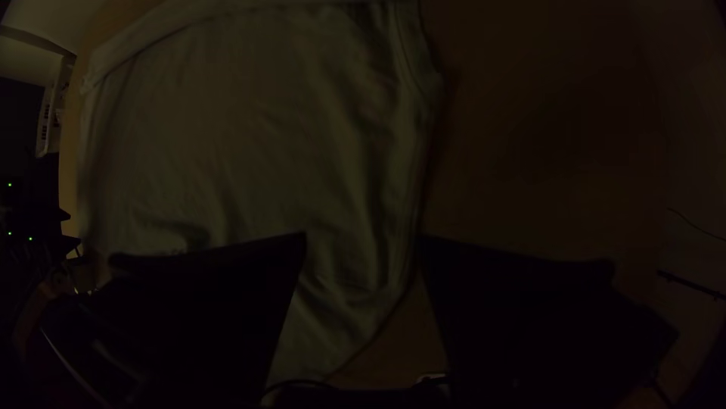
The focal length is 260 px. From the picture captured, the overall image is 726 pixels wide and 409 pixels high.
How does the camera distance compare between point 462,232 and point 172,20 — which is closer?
point 462,232

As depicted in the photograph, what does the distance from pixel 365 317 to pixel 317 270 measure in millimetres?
56

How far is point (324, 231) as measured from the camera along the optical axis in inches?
7.65

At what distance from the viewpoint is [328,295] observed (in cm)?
19.3

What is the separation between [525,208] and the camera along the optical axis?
0.171m

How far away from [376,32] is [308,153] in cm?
11.2

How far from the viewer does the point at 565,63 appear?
0.539 ft

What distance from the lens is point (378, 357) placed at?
0.186m

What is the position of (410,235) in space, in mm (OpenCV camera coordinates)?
(35, 45, 183)

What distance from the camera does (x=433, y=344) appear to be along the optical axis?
0.587ft

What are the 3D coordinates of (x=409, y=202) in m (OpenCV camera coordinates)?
(0.034, 0.021, 0.183)

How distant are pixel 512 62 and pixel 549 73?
38 mm

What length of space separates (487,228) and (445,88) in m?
0.109

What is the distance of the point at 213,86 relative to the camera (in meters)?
0.214

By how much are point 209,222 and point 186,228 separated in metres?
0.037

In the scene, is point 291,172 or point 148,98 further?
point 148,98

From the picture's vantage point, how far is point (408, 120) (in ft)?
0.602

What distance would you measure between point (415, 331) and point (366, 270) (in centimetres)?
7.0

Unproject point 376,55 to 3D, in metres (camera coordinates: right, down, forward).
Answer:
(0.011, -0.091, 0.188)

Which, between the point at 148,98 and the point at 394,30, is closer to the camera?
the point at 394,30

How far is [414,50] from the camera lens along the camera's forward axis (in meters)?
0.185
